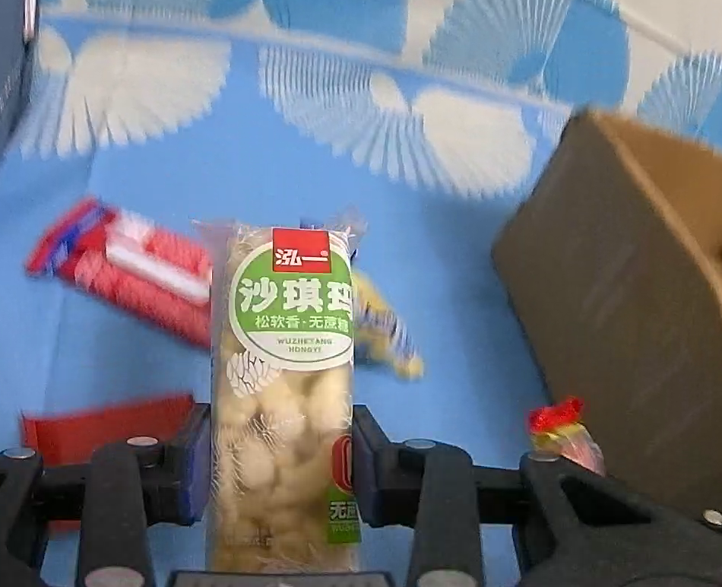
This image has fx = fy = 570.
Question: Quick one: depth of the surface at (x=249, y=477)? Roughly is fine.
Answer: About 0.12 meters.

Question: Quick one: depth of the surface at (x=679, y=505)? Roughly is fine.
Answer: About 0.22 meters.

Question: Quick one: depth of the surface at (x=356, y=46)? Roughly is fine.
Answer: About 0.47 meters.

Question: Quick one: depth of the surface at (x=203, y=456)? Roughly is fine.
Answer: About 0.11 meters.

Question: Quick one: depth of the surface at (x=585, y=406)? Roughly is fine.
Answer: About 0.29 meters.

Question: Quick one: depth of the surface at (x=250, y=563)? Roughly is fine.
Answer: About 0.12 meters.

